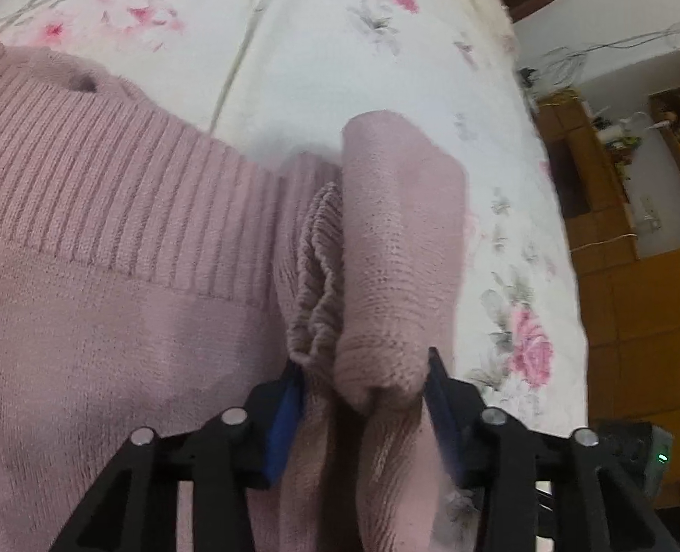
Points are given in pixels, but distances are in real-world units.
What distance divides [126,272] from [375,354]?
0.100 m

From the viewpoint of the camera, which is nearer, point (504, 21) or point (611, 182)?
point (504, 21)

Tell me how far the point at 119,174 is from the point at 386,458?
0.520 ft

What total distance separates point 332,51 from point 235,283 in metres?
0.226

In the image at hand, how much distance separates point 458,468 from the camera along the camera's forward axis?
6.2 cm

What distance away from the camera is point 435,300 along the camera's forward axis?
0.541ft

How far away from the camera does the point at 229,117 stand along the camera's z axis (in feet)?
0.515

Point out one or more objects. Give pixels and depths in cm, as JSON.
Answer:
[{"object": "pink knit sweater", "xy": [102, 260], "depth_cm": 10.0}, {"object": "folded-over sleeve roll", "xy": [395, 249], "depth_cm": 11.7}]

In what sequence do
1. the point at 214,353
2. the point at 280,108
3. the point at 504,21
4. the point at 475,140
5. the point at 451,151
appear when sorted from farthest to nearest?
the point at 504,21, the point at 475,140, the point at 451,151, the point at 280,108, the point at 214,353

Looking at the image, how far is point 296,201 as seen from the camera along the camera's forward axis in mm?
158

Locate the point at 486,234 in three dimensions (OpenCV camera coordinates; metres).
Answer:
(0.148, -0.043, 0.300)

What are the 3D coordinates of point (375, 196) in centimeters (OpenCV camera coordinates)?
(1.4, -3.3, 13.0)

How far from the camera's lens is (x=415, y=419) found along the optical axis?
0.107 meters

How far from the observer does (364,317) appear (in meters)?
0.105

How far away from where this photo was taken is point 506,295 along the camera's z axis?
0.302 m

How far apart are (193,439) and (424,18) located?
597 mm

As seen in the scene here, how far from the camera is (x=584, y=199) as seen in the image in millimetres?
1316

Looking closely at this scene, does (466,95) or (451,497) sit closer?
(451,497)
